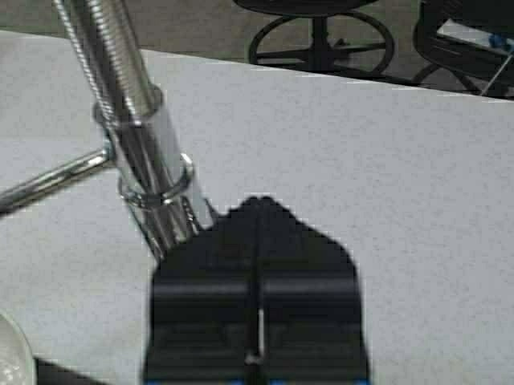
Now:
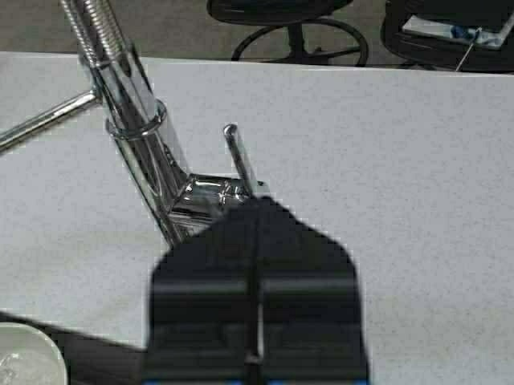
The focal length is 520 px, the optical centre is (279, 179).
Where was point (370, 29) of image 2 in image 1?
[397, 22]
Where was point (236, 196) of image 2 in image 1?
hidden
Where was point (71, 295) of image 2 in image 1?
[64, 326]
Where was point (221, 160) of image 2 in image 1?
[239, 181]
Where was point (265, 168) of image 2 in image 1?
[288, 195]
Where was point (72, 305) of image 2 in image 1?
[64, 339]
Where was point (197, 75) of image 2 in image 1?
[218, 77]
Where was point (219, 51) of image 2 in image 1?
[237, 35]
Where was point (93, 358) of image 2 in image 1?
out of view
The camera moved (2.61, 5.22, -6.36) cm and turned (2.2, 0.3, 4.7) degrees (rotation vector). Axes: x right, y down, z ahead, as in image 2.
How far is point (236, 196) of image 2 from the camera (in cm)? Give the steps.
Match in image 1: hidden, so can't triangulate
Depth ≈ 34.5 cm
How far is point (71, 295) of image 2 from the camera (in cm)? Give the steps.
Match in image 1: (64, 326)
Lens distortion: small
With the camera's turn undone = (64, 326) rotated by (-2.2, -0.3, -4.7) degrees = (72, 366)
Parallax in y = 366 − 295 = 71 px
Pixels from centre = 366 − 179 = 187 px
Depth = (focal length × move down − pixels from centre × move ahead) / parallax = (520 × 5.22 − 187 × (-6.36)) / 71 = (2714.4 − (-1189.32)) / 71 = 3903.72 / 71 = 55.0 cm
